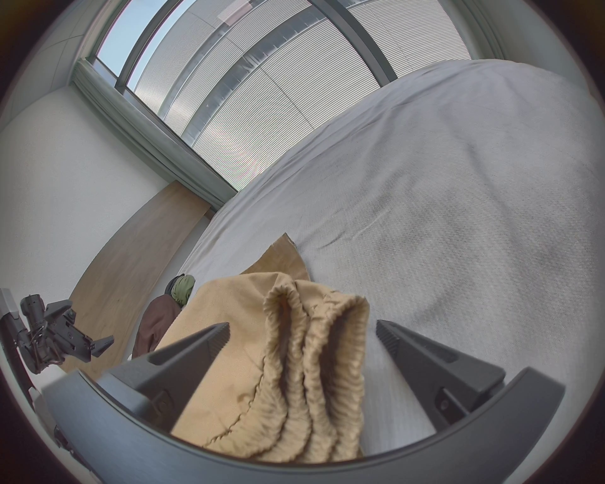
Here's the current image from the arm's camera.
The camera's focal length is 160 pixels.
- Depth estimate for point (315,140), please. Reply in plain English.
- 22.3 inches.
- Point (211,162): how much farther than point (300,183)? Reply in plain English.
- 32.1 inches farther.
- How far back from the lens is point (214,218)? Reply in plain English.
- 43.7 inches from the camera.
